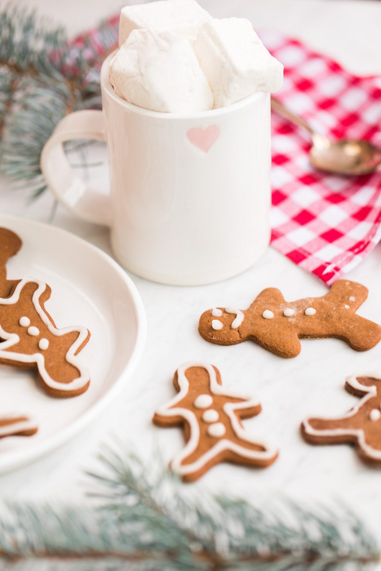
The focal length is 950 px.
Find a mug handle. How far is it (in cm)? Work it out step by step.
Pixel: (66, 174)
Endpoints: (68, 114), (82, 217)
Apparent span = sqrt((82 - 68)**2 + (217 - 114)**2) = 104 px
Physical span ~ 6.1 cm
Depth = focal length * physical span / apparent span = 950 * 6.1 / 104 = 55.7 cm
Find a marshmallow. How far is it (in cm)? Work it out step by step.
Pixel: (160, 73)
Endpoints: (117, 51), (212, 100)
Apparent span = sqrt((212 - 117)**2 + (100 - 51)**2) = 107 px
Physical span ~ 5.2 cm
Depth = focal length * physical span / apparent span = 950 * 5.2 / 107 = 46.2 cm
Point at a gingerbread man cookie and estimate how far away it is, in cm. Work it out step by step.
Pixel: (211, 423)
Endpoints: (176, 371), (249, 465)
Apparent span = sqrt((249 - 176)**2 + (465 - 371)**2) = 119 px
Physical span ~ 5.5 cm
Depth = focal length * physical span / apparent span = 950 * 5.5 / 119 = 43.9 cm
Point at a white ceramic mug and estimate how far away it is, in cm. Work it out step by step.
Pixel: (173, 185)
Endpoints: (46, 142), (267, 218)
Apparent span = sqrt((267 - 46)**2 + (218 - 142)**2) = 234 px
Physical span ~ 12.3 cm
Depth = focal length * physical span / apparent span = 950 * 12.3 / 234 = 49.9 cm
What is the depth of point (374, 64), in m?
0.717
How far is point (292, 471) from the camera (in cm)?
42.7
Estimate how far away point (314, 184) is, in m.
0.610
